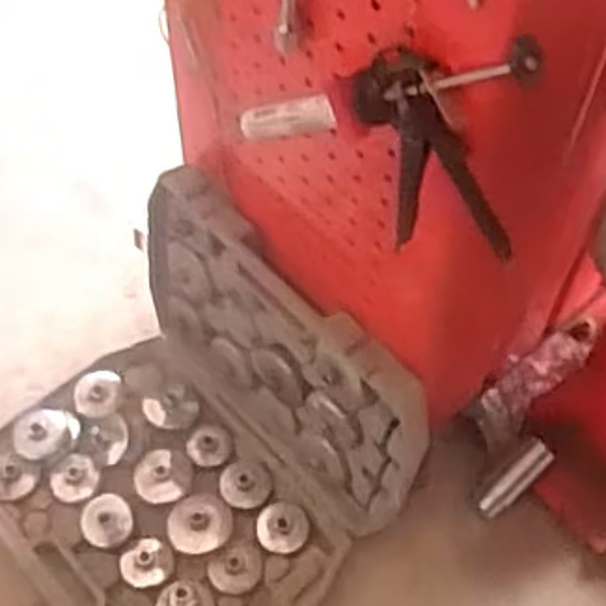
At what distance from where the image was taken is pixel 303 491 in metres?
1.458

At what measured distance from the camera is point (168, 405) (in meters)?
1.558

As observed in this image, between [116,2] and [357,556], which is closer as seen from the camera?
[357,556]

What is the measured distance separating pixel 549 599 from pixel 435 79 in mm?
895

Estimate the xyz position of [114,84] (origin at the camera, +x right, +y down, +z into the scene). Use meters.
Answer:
(-0.415, -0.481, 2.310)

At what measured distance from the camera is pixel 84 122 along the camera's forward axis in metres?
2.313

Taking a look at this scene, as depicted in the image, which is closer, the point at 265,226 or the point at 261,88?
the point at 261,88

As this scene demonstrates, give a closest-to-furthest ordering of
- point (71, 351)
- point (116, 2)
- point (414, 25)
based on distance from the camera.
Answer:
1. point (414, 25)
2. point (71, 351)
3. point (116, 2)

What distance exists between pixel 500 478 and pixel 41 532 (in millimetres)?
647

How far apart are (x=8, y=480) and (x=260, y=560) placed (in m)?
0.380

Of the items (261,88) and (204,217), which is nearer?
(261,88)

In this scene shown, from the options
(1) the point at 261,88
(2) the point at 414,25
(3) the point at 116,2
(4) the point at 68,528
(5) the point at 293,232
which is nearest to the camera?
(2) the point at 414,25

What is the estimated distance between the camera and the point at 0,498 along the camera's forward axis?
148.8 cm

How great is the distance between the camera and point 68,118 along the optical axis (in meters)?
2.316

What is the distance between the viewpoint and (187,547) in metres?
1.454

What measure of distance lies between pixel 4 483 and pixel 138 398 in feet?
0.740

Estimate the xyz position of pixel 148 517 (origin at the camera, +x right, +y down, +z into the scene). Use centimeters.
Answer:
(-21.8, 30.2, 147.4)

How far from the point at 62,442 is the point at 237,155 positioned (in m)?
0.559

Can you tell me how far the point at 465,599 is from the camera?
4.725 ft

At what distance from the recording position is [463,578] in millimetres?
1456

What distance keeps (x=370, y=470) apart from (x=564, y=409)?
30.9 centimetres

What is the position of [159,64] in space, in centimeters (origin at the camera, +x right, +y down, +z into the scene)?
(-30.0, -49.9, 219.1)

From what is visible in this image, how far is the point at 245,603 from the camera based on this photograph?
4.693 feet
